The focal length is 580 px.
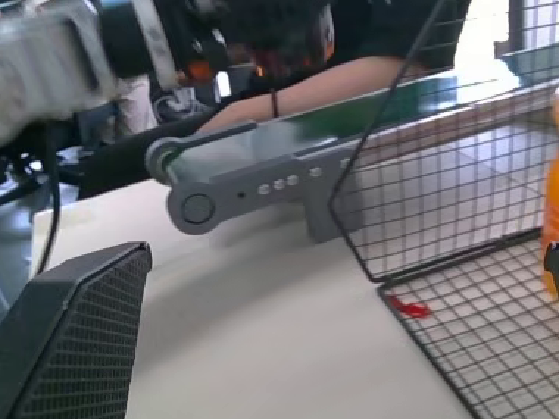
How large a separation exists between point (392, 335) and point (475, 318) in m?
0.051

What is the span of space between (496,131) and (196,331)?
290mm

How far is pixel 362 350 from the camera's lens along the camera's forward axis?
12.97 inches

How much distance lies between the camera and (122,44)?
339 millimetres

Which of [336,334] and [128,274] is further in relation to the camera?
[336,334]

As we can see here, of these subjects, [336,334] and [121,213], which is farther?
[121,213]

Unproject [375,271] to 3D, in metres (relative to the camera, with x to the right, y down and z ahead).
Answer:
(0.066, 0.043, 0.397)

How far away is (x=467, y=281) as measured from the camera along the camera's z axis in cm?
36.8

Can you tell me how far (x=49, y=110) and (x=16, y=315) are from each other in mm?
296

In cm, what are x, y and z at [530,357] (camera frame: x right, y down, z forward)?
(13.3, 7.9, 30.0)

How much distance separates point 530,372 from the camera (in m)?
0.292

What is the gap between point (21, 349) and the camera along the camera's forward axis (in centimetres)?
6.4

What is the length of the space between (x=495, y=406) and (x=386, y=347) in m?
0.069

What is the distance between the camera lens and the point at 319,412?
0.969ft

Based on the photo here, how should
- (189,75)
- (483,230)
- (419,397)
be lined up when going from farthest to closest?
(483,230), (189,75), (419,397)

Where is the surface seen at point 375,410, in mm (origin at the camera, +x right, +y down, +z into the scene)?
(49, 102, 289)

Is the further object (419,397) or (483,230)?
(483,230)

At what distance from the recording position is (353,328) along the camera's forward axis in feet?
1.143

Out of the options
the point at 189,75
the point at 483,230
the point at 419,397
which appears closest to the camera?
the point at 419,397

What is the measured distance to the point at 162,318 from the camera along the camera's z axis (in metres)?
0.397

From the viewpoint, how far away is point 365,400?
0.972 feet

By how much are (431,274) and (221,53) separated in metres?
0.194

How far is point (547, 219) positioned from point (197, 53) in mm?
220
